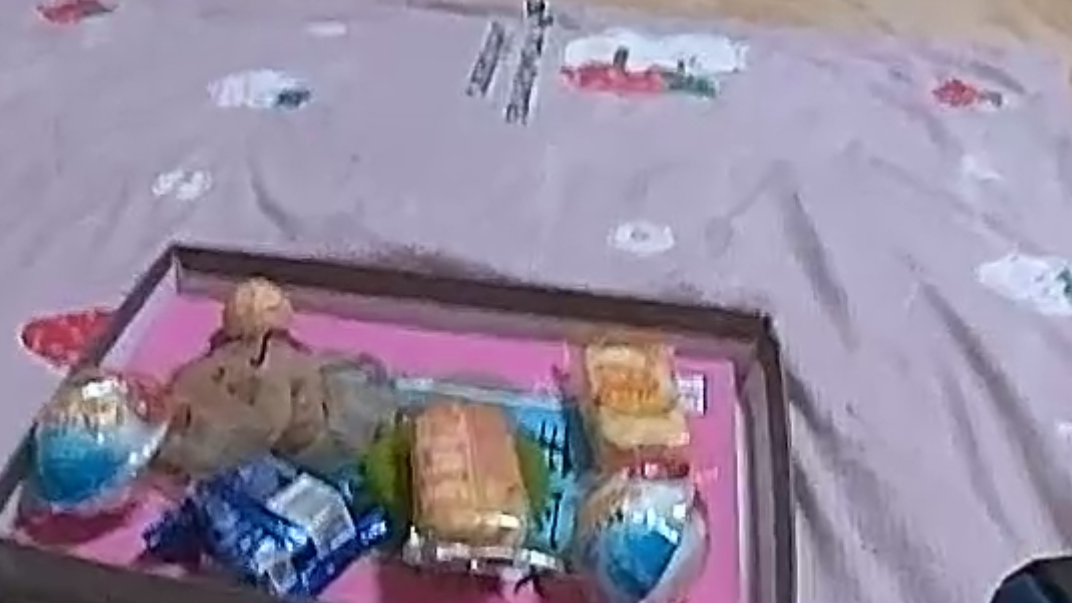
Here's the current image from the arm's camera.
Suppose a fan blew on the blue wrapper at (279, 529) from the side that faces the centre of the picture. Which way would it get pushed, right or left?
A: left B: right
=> A
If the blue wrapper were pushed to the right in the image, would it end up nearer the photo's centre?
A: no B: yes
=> B
